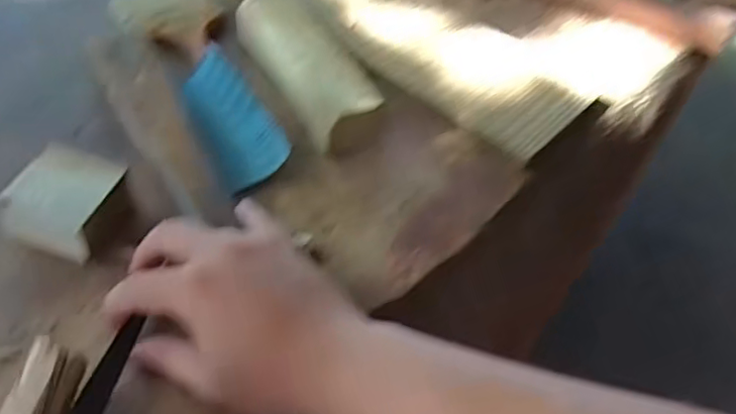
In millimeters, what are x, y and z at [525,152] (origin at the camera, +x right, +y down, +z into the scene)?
(123, -42, 515)

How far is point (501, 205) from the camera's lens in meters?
0.482

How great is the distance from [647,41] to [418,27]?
8.92 inches

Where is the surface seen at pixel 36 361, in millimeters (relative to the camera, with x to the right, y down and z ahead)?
(-168, 78, 310)

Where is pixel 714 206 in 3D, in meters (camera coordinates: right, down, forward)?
(0.765, 0.000, 1.476)

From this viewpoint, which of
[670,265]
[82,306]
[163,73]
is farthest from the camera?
[670,265]

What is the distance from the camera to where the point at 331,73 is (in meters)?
0.498

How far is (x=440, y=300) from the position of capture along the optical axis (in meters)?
0.438

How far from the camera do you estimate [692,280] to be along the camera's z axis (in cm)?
144.8

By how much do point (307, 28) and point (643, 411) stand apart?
38.7 centimetres

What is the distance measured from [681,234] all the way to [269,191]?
1282 millimetres

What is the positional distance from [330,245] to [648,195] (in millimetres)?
1246

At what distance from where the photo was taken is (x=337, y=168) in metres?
0.489

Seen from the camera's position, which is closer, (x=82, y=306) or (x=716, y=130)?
(x=82, y=306)

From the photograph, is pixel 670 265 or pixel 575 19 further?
pixel 670 265

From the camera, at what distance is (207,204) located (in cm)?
41.1

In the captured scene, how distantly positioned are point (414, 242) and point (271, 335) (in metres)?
0.178

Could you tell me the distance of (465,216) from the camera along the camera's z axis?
18.64 inches

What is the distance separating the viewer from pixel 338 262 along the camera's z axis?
43.0 cm

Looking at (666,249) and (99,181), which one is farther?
(666,249)

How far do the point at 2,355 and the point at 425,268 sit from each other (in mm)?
268

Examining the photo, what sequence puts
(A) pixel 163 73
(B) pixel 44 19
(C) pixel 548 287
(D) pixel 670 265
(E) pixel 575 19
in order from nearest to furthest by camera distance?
(A) pixel 163 73 < (C) pixel 548 287 < (B) pixel 44 19 < (E) pixel 575 19 < (D) pixel 670 265

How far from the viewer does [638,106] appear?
0.605 metres
